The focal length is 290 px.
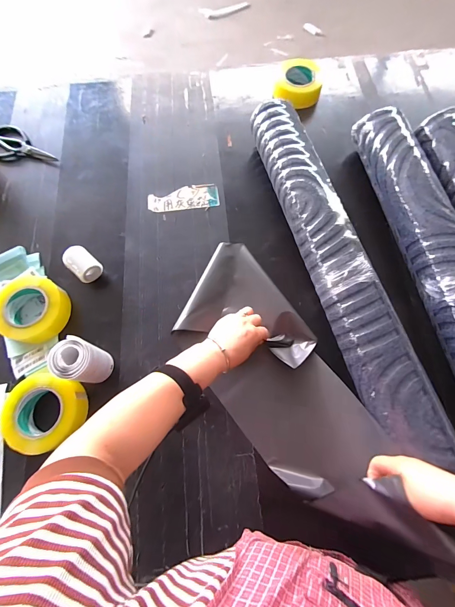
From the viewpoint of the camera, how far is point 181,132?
2.506 ft

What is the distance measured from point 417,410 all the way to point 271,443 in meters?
0.242

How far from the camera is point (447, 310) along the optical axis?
0.525 meters

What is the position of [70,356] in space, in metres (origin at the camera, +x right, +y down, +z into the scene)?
(-0.260, 0.088, 0.478)

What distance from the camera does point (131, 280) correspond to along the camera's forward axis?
0.620 metres

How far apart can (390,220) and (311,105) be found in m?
0.430

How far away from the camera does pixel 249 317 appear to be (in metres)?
0.523

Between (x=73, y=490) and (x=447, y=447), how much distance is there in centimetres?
48.9

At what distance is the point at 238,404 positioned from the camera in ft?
1.759

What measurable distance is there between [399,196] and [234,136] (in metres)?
0.433

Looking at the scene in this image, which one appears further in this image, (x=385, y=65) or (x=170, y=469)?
(x=385, y=65)

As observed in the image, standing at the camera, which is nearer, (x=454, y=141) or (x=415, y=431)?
(x=415, y=431)

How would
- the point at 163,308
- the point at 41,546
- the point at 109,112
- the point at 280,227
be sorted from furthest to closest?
the point at 109,112
the point at 280,227
the point at 163,308
the point at 41,546

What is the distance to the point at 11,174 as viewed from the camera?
730mm

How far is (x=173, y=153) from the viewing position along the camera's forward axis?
0.741 metres

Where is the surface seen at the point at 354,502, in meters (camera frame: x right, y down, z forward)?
(0.191, 0.298, 0.433)

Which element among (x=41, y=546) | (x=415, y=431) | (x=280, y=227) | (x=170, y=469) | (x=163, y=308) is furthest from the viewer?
(x=280, y=227)

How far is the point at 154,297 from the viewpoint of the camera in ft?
2.003

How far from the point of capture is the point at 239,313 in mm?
531

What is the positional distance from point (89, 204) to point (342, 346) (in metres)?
0.640

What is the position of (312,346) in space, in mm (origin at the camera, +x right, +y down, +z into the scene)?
(162, 82, 552)

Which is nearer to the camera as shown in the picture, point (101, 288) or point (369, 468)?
point (369, 468)

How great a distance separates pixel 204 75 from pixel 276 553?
1.069m
